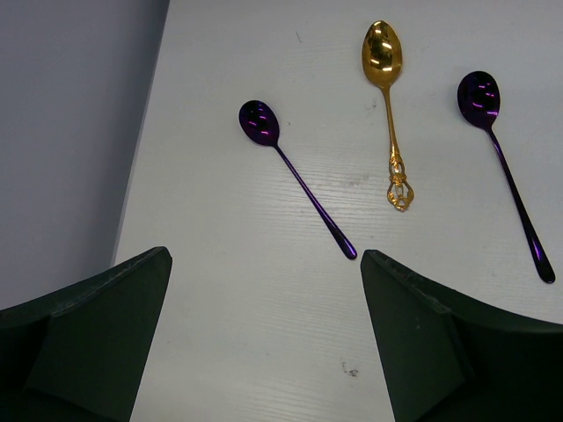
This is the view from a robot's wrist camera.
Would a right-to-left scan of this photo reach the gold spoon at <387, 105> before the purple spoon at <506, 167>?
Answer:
no
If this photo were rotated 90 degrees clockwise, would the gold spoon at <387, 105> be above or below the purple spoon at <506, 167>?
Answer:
above
